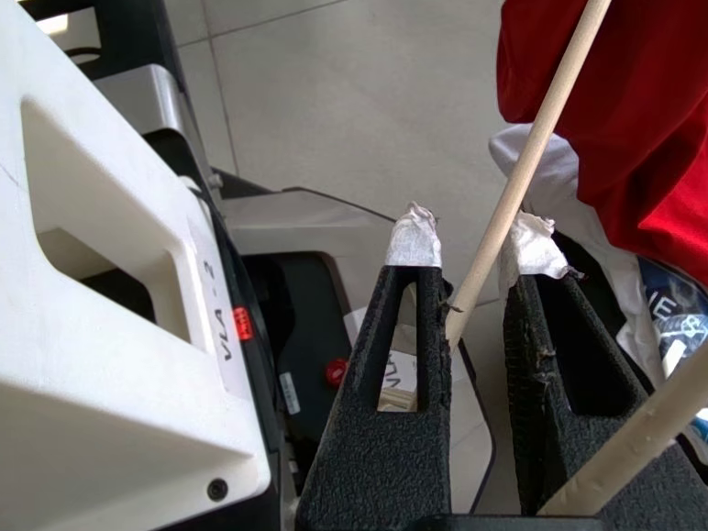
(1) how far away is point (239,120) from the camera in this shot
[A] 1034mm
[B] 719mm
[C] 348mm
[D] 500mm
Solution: [A] 1034mm
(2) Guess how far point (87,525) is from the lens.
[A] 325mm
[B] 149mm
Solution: [A] 325mm
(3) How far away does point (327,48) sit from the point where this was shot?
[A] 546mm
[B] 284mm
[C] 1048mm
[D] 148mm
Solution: [C] 1048mm
